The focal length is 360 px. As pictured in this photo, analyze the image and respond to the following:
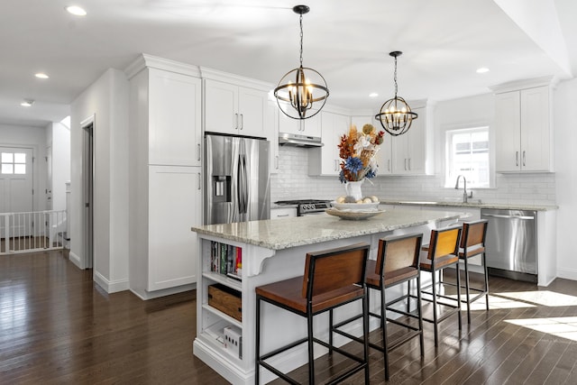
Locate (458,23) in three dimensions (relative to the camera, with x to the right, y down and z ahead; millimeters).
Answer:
(1417, -1406, 2963)

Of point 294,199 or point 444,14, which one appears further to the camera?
point 294,199

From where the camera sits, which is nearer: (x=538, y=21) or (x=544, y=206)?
(x=538, y=21)

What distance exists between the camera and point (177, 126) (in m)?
3.91

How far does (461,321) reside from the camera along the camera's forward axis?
9.78 feet

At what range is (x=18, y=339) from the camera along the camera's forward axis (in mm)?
2822

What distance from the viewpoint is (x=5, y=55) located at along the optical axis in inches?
145

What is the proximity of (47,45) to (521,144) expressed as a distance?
5.56 metres

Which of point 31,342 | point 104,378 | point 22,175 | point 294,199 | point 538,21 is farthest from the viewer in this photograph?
point 22,175

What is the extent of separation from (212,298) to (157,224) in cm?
161

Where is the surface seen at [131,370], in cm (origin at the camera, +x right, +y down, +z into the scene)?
(-104, 117, 235)

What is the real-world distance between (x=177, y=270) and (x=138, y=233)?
60 centimetres

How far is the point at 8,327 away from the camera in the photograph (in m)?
3.05

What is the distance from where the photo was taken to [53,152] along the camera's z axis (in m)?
7.49

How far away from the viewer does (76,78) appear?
450 cm

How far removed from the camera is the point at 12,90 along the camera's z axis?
16.6 feet

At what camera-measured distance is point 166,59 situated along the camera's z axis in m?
3.79

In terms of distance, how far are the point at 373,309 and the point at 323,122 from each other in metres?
3.64

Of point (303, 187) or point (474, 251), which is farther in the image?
point (303, 187)

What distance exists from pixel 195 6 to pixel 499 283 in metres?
4.46

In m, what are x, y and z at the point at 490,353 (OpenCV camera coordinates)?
(1.46, 1.16, 2.56)

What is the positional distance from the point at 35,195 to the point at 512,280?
9.64 m

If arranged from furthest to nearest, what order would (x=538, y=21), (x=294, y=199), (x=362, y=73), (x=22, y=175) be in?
(x=22, y=175)
(x=294, y=199)
(x=362, y=73)
(x=538, y=21)
